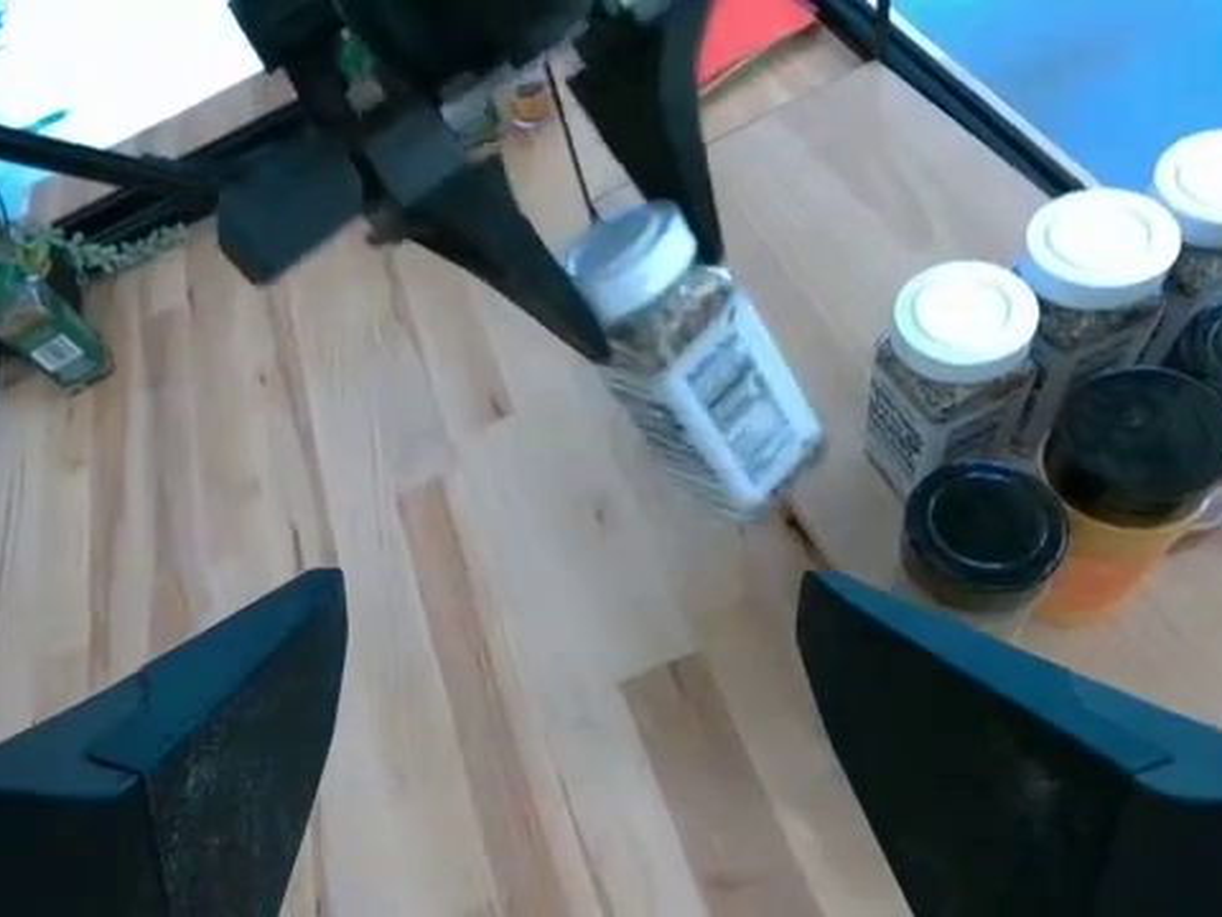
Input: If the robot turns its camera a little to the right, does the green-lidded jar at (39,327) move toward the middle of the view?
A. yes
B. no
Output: B. no
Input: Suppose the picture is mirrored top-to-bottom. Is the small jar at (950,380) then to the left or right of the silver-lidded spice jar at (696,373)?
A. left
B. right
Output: B. right
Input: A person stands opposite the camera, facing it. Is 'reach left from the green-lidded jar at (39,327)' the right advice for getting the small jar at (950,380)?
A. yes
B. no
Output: A. yes
